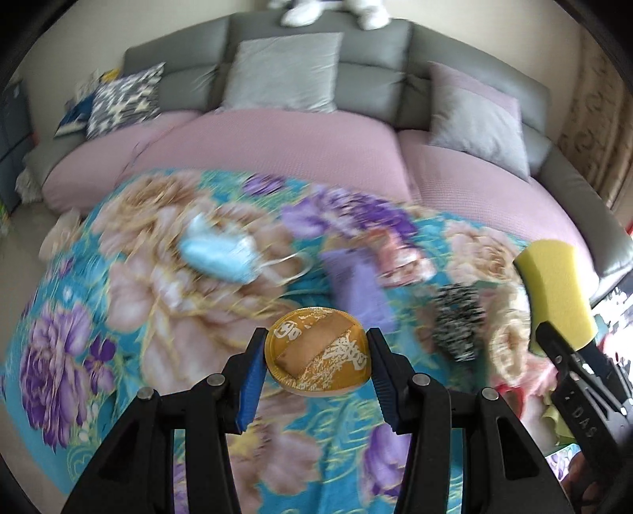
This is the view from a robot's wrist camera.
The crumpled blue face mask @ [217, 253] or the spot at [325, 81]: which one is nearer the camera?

The crumpled blue face mask @ [217, 253]

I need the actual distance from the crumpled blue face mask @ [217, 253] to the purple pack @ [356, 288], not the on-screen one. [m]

0.148 metres

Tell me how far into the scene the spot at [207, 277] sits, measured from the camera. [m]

0.260 metres

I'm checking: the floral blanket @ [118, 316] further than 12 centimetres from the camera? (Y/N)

Y

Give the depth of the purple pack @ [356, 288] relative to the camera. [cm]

23.7 centimetres

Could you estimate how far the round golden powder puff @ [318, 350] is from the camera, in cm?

10.1 centimetres

